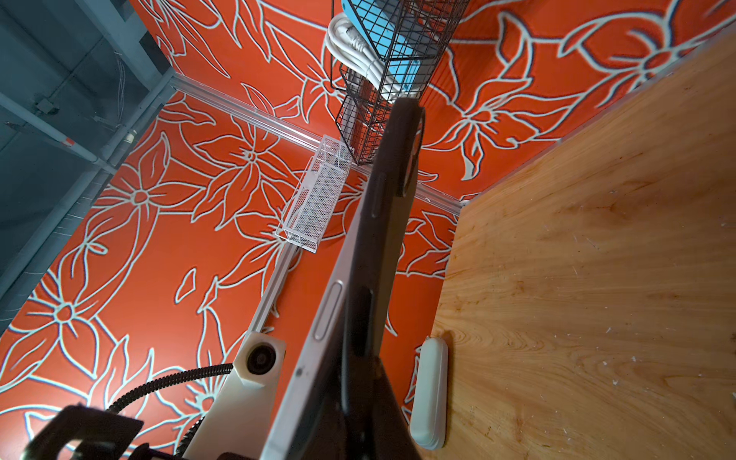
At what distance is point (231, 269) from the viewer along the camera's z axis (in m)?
0.687

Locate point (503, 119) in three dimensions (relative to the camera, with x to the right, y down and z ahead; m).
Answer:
(0.279, -0.190, 0.500)

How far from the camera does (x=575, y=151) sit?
41.3 cm

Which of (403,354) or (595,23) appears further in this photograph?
(403,354)

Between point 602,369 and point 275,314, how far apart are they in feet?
2.078

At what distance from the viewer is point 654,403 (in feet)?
0.714

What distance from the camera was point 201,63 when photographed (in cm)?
68.8

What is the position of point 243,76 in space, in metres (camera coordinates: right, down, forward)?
(-0.305, -0.360, 0.673)

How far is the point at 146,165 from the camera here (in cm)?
71.8

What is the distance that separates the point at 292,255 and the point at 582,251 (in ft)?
2.002

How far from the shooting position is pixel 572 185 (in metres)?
0.393

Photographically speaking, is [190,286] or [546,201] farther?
[190,286]

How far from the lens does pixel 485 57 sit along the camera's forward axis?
416 mm

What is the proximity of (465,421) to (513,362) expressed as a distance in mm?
137

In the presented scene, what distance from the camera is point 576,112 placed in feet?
1.421

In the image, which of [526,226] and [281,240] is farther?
[281,240]

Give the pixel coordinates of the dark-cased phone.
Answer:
(338, 302)

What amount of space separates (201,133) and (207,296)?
0.446m
